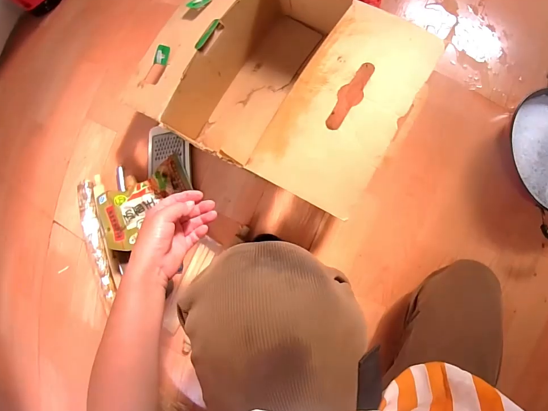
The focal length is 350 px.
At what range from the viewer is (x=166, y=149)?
66.7cm

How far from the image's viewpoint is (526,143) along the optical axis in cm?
49.7

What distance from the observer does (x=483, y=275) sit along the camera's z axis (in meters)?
0.465

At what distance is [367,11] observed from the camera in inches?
18.07

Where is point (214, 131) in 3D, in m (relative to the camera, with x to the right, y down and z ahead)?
(-0.120, -0.139, 0.660)

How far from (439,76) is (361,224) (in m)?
0.329

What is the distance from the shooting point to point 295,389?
7.80 inches

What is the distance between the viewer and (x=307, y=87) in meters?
0.472

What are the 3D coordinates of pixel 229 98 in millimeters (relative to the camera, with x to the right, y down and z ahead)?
(-96, -204, 658)

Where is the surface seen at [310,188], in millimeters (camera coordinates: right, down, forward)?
(48, -23, 467)

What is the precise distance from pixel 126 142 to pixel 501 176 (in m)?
0.770

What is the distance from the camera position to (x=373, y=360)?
265mm

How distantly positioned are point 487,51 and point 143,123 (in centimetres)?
72.3

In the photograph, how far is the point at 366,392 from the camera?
0.871 feet

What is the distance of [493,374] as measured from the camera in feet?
1.316

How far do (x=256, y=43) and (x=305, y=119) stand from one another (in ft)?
0.920

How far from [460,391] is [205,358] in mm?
244
